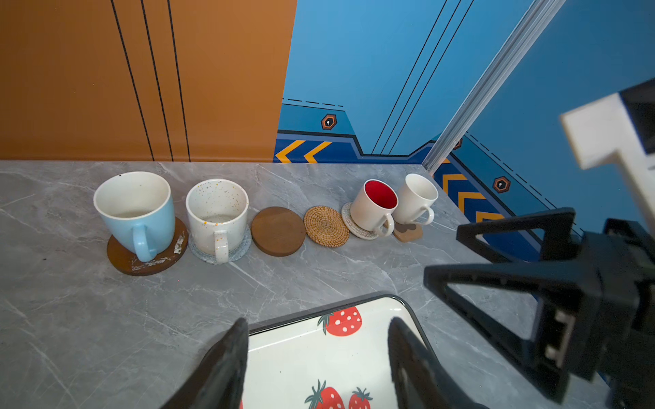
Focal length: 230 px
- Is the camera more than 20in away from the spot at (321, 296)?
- no
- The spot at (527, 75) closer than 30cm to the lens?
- no
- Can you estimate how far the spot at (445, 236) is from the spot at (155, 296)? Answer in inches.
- 25.2in
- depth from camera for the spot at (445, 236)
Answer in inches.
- 24.1in
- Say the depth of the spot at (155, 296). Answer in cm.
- 34.0cm
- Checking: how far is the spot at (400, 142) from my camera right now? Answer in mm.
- 761mm
